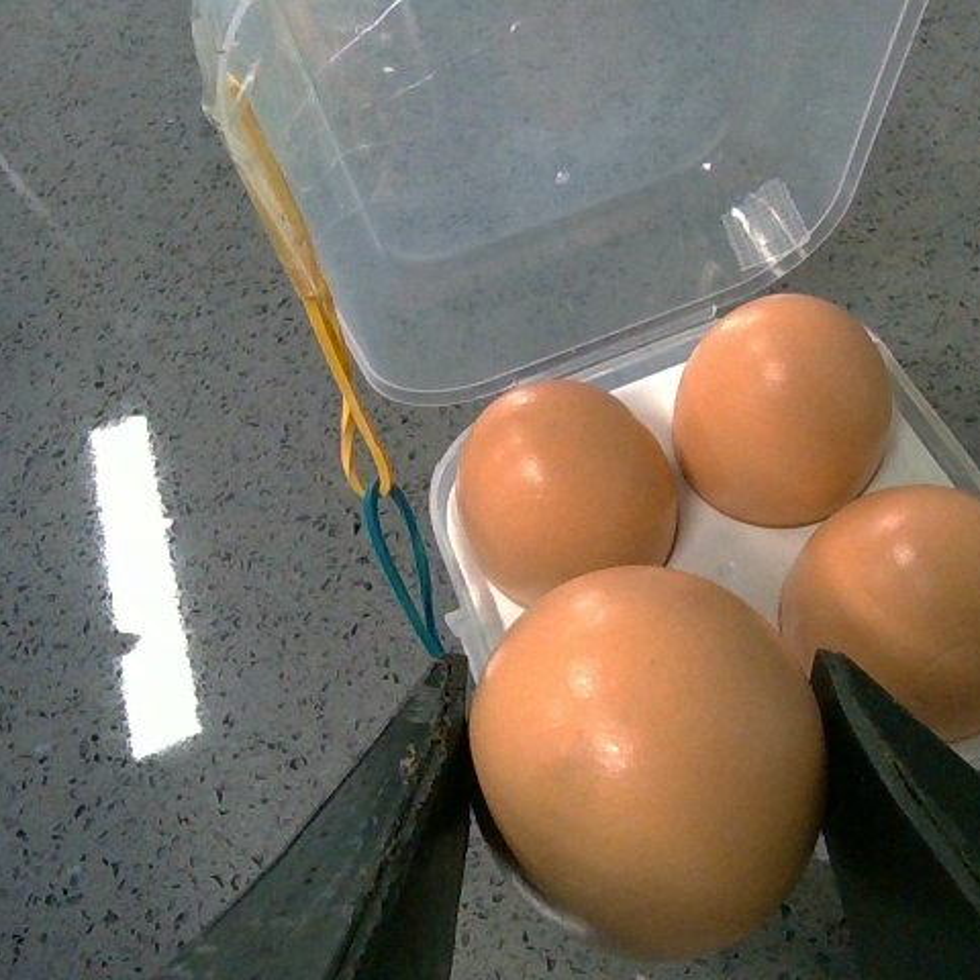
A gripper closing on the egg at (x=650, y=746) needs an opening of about 0.036 metres.
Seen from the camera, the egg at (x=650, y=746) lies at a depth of 0.077 metres.
